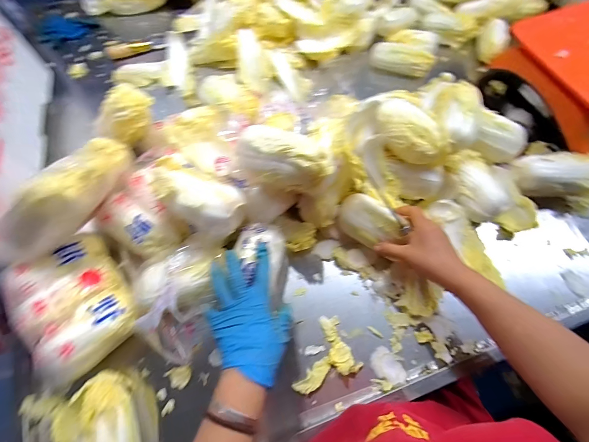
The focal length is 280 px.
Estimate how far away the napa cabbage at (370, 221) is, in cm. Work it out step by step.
Endpoints: (340, 205), (403, 240)
Physical size ≈ 11.3 cm
Size in the image = √((403 - 340)² + (240 - 205)²) = 72 px
Depth = focal length × physical size / size in the image = 280 × 11.3 / 72 = 43.9 cm
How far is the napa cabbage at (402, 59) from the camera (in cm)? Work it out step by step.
Endpoints: (369, 52), (434, 65)
Physical size ≈ 14.5 cm
Size in the image = √((434 - 369)² + (65 - 52)²) = 66 px
Depth = focal length × physical size / size in the image = 280 × 14.5 / 66 = 61.5 cm
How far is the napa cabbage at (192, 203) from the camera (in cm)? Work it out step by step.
Endpoints: (151, 171), (244, 221)
Physical size ≈ 15.1 cm
Size in the image = √((244 - 151)² + (221 - 171)²) = 106 px
Depth = focal length × physical size / size in the image = 280 × 15.1 / 106 = 39.9 cm
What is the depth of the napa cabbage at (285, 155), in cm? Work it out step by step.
Endpoints: (235, 148), (334, 172)
Physical size ≈ 13.0 cm
Size in the image = √((334 - 235)² + (172 - 148)²) = 102 px
Depth = focal length × physical size / size in the image = 280 × 13.0 / 102 = 35.7 cm
